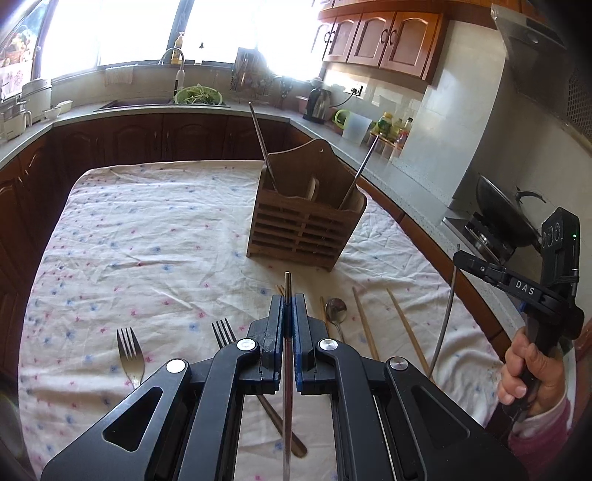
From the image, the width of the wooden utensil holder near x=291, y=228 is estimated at 14.6 centimeters.
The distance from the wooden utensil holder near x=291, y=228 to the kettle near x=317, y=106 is 126.9 centimeters.
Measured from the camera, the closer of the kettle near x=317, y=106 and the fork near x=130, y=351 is the fork.
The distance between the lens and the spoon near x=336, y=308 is 29.6 centimeters.
